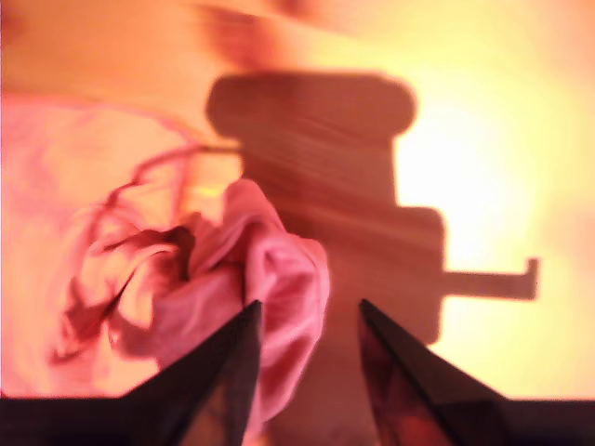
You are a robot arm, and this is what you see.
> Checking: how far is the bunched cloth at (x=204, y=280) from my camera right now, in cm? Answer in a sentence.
Seen from the camera, the bunched cloth at (x=204, y=280) lies at a depth of 16.0 centimeters.
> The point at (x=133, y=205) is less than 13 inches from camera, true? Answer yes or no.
yes
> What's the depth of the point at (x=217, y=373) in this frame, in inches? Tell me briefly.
The point at (x=217, y=373) sits 3.4 inches from the camera.
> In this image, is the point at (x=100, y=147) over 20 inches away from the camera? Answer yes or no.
no
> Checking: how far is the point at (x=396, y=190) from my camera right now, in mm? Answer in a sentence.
The point at (x=396, y=190) has a depth from the camera of 192 millimeters.
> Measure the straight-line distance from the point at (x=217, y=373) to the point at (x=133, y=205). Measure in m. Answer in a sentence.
In the real scene, the point at (x=217, y=373) and the point at (x=133, y=205) are separated by 0.149 meters, point to point.
